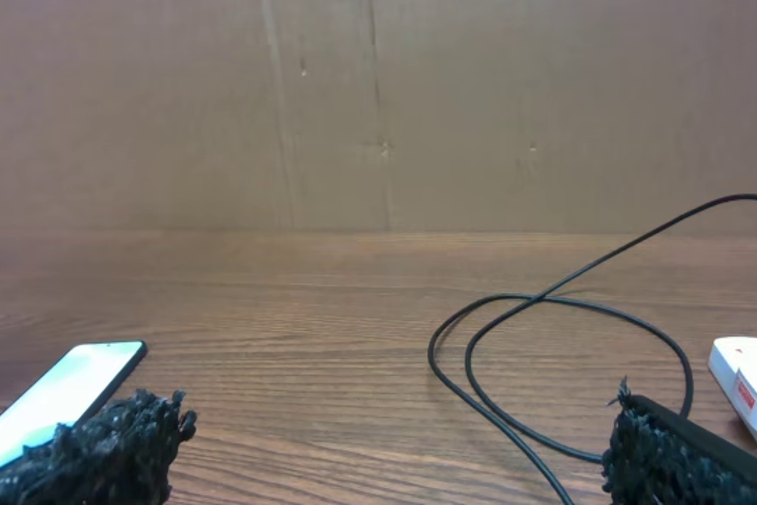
<question>Estimate the left/right move needed to align the gripper with the phone at x=73, y=390.</question>
<answer>About 27.9 centimeters to the left.</answer>
<question>What's the depth of the phone at x=73, y=390 in this frame?</question>
<answer>Depth: 38.5 centimeters.</answer>
